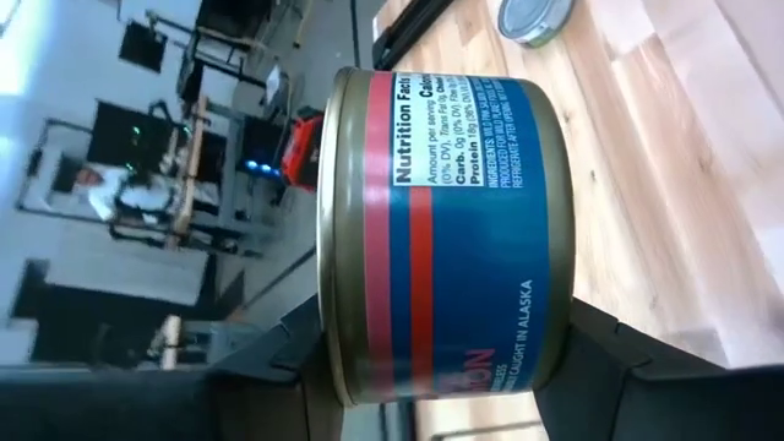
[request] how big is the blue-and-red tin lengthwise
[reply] It's 6.7 cm long.
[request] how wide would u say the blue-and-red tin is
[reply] About 4.6 cm, judging by the image.
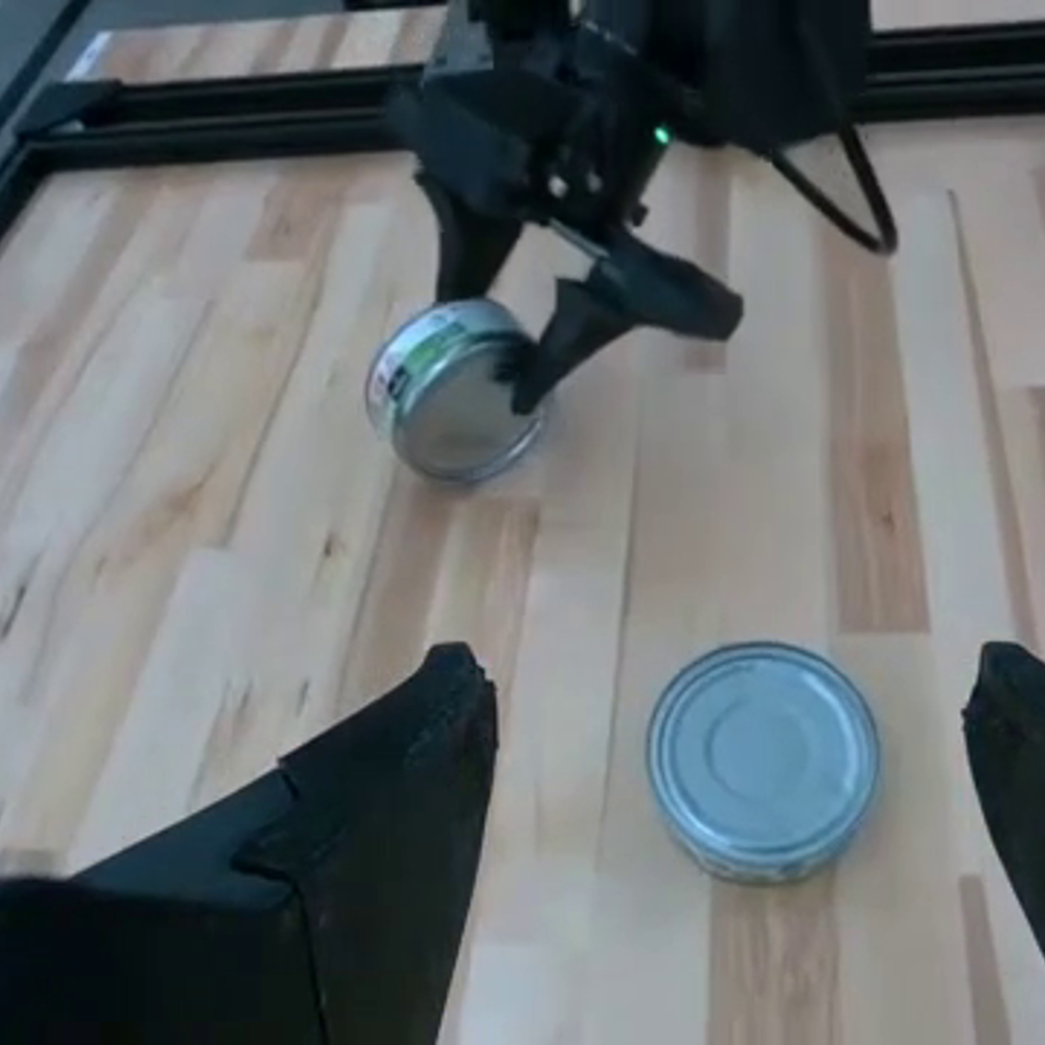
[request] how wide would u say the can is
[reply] About 8.5 cm, judging by the image.
